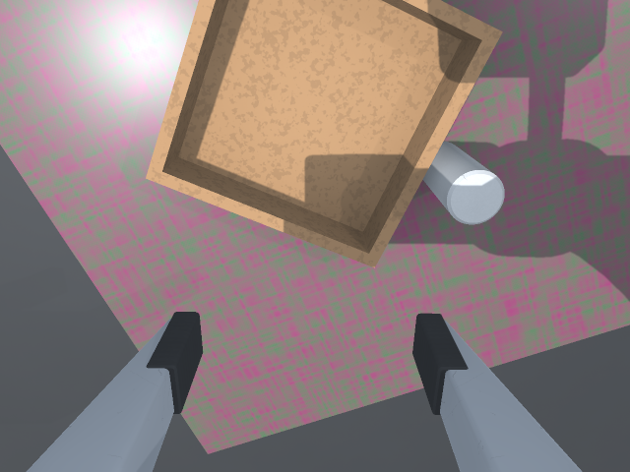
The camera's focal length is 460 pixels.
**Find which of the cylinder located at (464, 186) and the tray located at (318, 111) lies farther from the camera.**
the tray

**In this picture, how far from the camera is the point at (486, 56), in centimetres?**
roughly 18.5 cm

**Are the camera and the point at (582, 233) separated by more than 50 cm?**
nope

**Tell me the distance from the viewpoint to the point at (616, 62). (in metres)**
roughly 0.215 m

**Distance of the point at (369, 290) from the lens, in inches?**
roughly 10.3 in

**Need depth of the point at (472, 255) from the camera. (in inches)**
roughly 10.0 in

